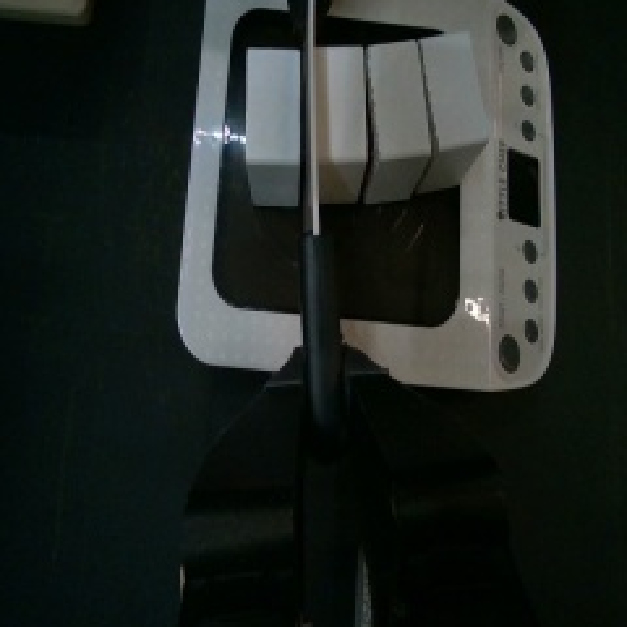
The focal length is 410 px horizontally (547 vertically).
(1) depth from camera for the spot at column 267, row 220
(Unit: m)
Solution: Roughly 0.205 metres.
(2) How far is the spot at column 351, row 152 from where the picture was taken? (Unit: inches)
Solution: 6.5 inches.
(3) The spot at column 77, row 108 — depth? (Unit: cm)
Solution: Depth: 22.4 centimetres.
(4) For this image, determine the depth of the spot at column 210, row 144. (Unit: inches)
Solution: It's 8.0 inches away.
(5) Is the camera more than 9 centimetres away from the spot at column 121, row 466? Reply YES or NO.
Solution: YES
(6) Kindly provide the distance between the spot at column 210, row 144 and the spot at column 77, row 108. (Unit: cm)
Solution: Roughly 8.7 centimetres.
